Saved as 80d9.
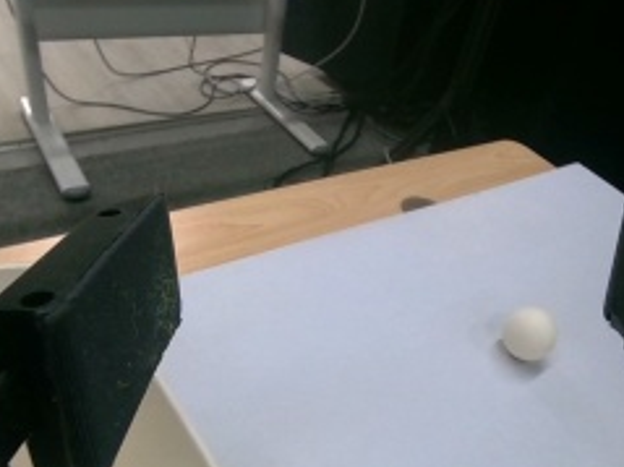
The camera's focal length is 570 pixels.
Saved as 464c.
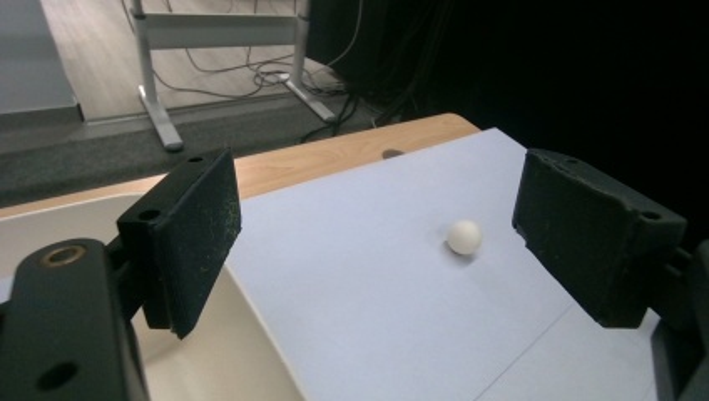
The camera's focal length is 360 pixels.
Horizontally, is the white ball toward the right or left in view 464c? Right
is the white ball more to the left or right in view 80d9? Right
